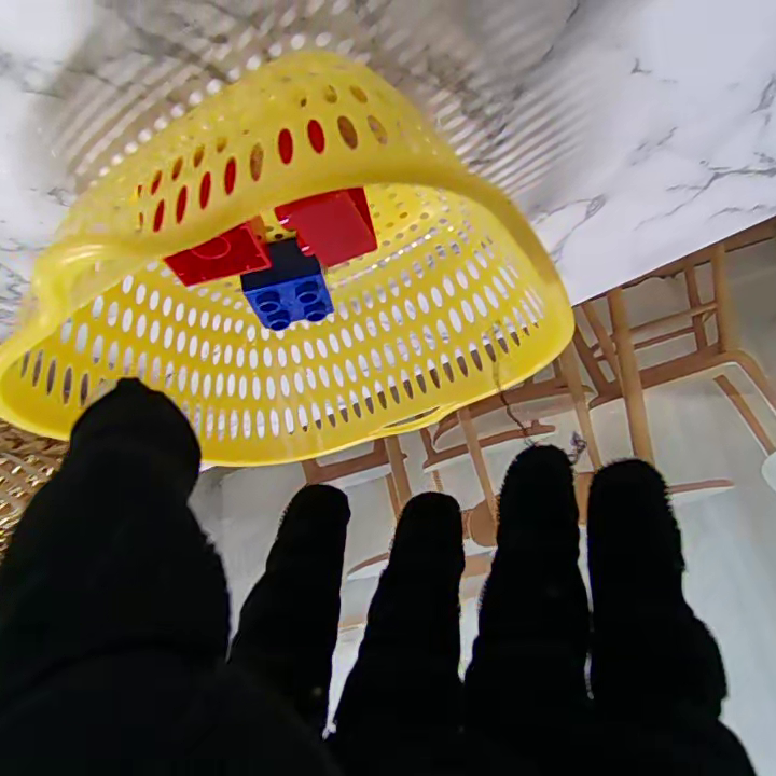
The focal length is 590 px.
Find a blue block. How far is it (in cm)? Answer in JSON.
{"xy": [286, 293], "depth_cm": 23.0}
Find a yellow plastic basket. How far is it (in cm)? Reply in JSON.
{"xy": [397, 356], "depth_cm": 26.6}
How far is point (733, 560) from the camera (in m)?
0.564
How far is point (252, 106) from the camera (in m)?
0.143
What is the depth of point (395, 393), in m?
0.267
